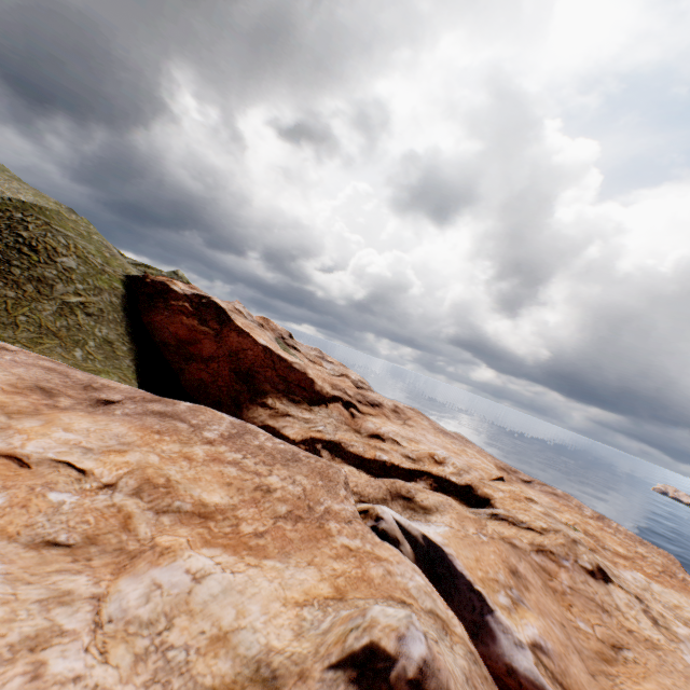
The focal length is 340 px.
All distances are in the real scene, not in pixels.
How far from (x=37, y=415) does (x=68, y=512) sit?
7179 millimetres

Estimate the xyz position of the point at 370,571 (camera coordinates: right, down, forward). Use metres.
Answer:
(1.01, 9.04, 13.74)

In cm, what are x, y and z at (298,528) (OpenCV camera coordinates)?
(-203, 795, 1493)

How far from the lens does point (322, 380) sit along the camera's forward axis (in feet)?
134

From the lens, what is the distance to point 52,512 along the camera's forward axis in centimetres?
1195

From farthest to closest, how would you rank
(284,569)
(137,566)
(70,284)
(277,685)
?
(70,284) > (284,569) > (137,566) > (277,685)

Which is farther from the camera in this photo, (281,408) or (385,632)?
(281,408)

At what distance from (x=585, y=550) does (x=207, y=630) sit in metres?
28.0

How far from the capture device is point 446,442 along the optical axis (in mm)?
44344

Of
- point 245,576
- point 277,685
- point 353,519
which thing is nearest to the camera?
point 277,685

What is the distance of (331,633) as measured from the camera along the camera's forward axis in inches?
393

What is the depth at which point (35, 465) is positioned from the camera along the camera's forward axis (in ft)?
44.8

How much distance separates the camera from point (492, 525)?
84.4 ft

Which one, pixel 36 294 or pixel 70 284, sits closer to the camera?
pixel 36 294

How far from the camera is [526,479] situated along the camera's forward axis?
48.9 metres

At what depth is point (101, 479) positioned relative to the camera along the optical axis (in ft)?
46.7

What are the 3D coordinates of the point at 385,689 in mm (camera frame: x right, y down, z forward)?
(964, 8214, 8227)

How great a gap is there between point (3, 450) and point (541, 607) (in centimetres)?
2562

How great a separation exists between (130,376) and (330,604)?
24.9 m

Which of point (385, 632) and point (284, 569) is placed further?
point (284, 569)

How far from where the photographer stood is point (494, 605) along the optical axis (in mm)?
15219

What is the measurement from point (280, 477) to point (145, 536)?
662 centimetres

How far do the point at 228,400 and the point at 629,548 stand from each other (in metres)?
47.9
